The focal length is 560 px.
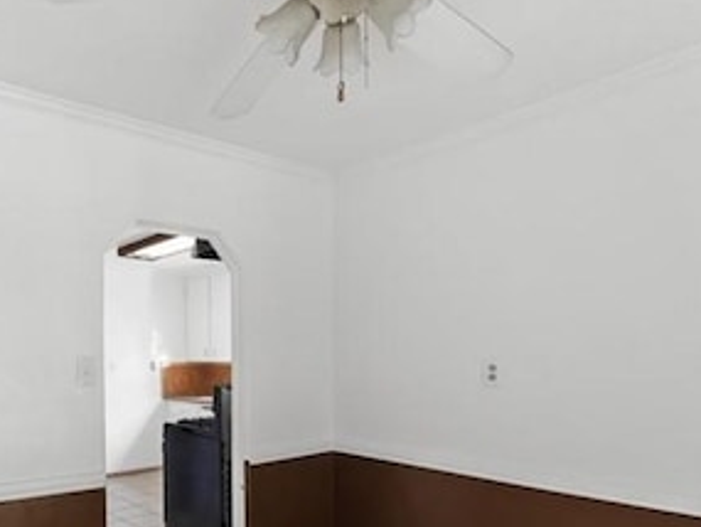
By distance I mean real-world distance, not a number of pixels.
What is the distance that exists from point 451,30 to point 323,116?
113 centimetres

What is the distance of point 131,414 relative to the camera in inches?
220

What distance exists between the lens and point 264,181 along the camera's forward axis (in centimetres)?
301

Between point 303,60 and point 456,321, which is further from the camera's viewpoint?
point 456,321

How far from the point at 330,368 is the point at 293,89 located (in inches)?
60.6

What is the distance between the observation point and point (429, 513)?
2.78 metres

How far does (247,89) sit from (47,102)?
3.11 feet

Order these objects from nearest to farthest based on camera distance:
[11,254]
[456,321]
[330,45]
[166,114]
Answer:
[330,45], [11,254], [166,114], [456,321]

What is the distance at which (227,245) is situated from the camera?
2.78 m

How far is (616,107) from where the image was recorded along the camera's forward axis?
2.57 meters

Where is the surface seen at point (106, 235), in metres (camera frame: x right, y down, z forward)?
(-1.02, -0.13, 2.25)

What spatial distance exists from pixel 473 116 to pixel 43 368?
82.7 inches

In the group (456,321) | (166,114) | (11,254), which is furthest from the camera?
(456,321)

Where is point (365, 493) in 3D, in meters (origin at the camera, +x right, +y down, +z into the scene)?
(0.07, 1.23, 3.01)

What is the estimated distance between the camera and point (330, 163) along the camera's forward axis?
3261mm

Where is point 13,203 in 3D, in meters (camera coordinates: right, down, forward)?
(-1.26, -0.25, 1.95)

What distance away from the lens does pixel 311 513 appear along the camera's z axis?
9.79 ft

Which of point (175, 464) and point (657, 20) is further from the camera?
point (175, 464)

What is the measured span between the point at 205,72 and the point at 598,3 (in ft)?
3.87

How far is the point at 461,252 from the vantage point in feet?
9.49

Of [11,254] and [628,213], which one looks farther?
[628,213]

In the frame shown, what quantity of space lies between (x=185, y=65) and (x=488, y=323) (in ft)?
5.48

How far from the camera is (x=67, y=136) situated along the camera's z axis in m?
2.17
